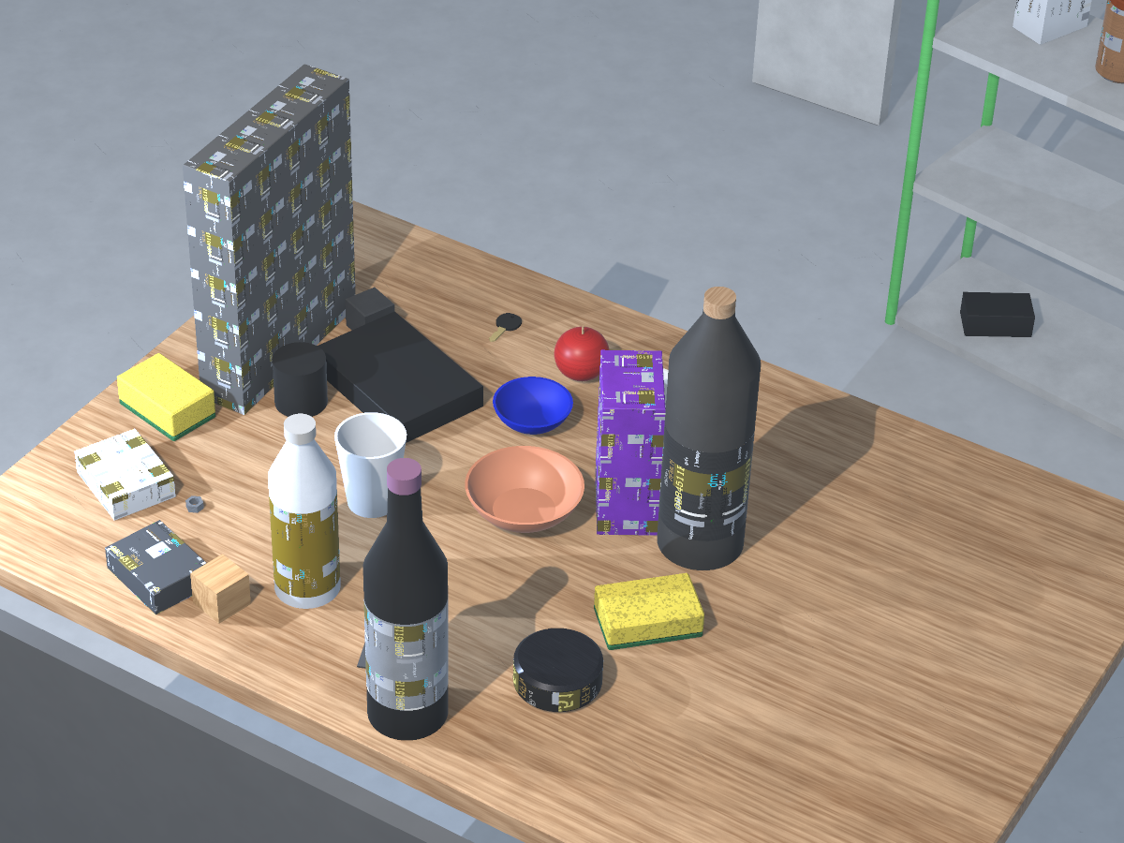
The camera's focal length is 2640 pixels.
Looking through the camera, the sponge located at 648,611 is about 2.55 m away.
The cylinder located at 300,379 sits 2.77 m from the camera.
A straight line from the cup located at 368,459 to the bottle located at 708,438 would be 0.35 m long.
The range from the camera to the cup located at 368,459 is 2.62 m.
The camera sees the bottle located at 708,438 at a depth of 2.53 m.
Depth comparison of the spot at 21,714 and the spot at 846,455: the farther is the spot at 846,455.
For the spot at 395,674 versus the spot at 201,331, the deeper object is the spot at 201,331.
